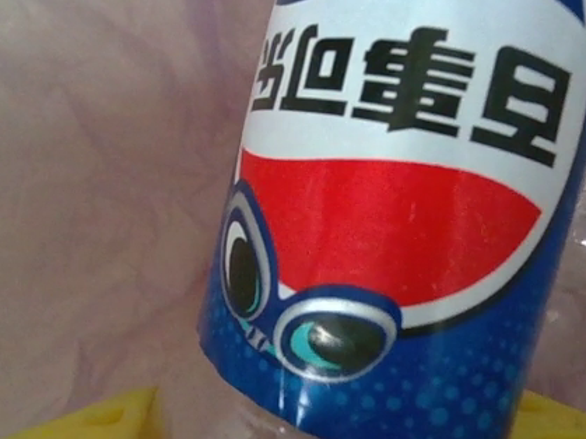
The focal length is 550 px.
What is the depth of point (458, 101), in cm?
5.8
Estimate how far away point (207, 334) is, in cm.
7.2
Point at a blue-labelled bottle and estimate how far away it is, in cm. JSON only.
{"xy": [441, 46], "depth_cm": 5.8}
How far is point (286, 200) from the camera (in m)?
0.064
